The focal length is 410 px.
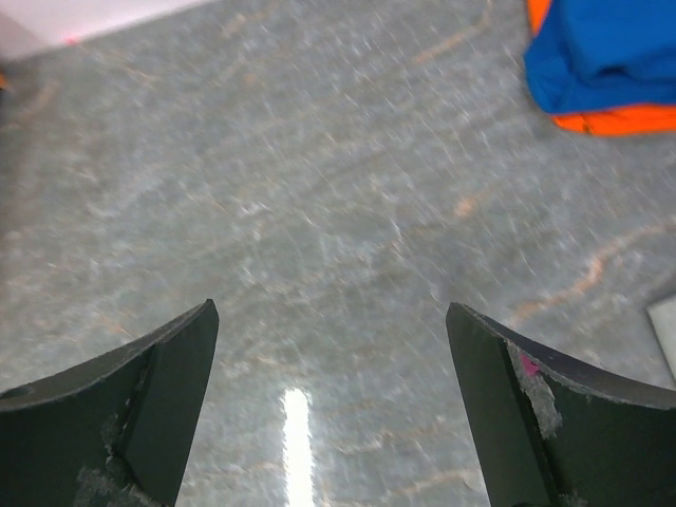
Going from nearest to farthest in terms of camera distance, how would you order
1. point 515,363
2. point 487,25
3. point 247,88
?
point 515,363
point 487,25
point 247,88

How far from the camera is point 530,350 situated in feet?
0.319

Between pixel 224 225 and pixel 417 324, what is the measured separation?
0.215m

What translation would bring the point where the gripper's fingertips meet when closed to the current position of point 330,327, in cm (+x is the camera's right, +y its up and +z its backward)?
(-0.3, -4.4, -21.4)

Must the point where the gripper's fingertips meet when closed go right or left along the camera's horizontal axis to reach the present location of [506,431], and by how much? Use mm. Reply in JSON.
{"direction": "right", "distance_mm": 43}

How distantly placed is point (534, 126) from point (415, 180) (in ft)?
0.377

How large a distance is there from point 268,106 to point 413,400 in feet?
1.086

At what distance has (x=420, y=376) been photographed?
0.333 meters

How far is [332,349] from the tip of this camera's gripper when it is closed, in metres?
0.217

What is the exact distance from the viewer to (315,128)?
42.4 centimetres

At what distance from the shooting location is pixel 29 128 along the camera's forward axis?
0.538 meters

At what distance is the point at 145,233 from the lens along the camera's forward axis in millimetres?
442

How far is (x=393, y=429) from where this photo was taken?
327mm

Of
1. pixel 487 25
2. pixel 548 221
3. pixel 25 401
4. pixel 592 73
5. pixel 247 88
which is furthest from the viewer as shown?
pixel 247 88

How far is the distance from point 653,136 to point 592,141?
0.045 m

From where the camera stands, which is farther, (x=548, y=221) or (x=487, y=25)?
(x=487, y=25)

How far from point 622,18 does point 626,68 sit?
0.043m

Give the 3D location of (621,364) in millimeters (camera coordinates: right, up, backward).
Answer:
(209, -81, -299)

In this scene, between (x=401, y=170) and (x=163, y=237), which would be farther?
(x=163, y=237)

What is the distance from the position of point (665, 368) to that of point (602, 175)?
155mm

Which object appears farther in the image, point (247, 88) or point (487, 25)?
point (247, 88)

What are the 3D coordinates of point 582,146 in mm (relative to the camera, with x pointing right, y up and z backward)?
(211, 92, -350)

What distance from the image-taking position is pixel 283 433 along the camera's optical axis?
348 mm

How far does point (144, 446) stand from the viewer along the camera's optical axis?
0.306ft

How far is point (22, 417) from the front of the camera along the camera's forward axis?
58mm

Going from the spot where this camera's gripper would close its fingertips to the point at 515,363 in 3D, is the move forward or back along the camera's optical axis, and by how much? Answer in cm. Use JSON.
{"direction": "back", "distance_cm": 5.5}

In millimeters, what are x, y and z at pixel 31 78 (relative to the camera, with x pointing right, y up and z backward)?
(-422, 243, -566)
